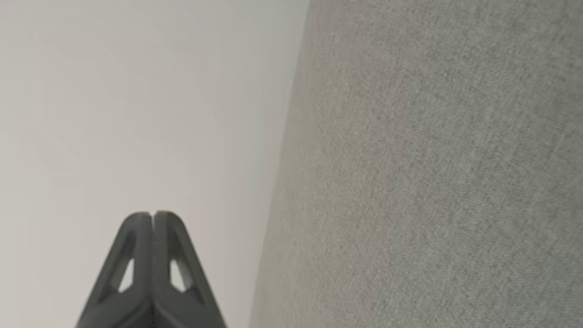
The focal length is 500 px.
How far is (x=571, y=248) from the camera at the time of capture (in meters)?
0.16

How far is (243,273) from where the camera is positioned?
2.382 ft

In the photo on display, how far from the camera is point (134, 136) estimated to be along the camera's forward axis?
57.7 cm

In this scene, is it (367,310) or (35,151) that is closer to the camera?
(367,310)

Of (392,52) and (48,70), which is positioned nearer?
(392,52)

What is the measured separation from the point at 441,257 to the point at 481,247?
22 mm

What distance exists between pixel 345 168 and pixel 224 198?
417 millimetres

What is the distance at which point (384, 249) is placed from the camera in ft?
0.81

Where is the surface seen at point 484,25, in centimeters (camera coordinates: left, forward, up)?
(-6.2, 19.2, 4.6)

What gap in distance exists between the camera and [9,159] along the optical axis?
0.53 meters

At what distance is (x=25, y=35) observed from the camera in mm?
505

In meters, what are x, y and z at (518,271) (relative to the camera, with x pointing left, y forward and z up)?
(-0.069, 0.180, -0.034)

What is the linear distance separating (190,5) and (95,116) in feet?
0.54

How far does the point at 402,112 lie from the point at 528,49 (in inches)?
2.58

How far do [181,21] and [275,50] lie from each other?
0.13m

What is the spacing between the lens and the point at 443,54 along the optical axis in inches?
8.29

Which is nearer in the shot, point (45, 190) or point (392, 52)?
point (392, 52)

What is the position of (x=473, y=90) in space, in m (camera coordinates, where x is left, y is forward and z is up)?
(-0.060, 0.197, 0.025)

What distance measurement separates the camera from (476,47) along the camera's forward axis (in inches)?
7.68

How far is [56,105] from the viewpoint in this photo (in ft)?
1.75

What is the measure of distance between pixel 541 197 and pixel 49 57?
50.0 centimetres
